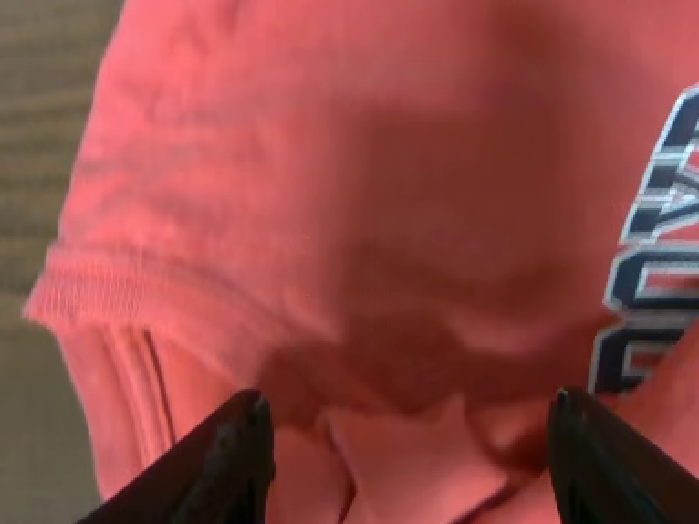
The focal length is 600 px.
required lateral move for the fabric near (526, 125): right
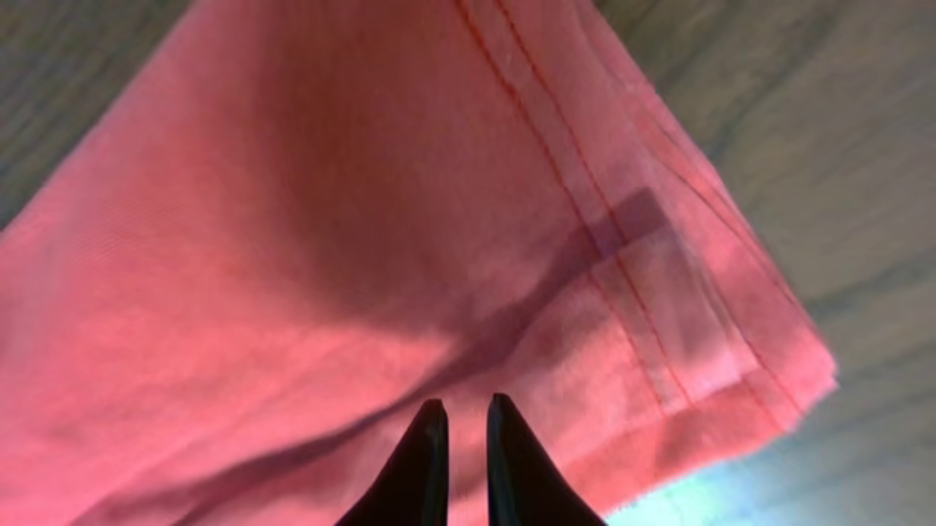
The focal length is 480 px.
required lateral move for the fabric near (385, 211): left
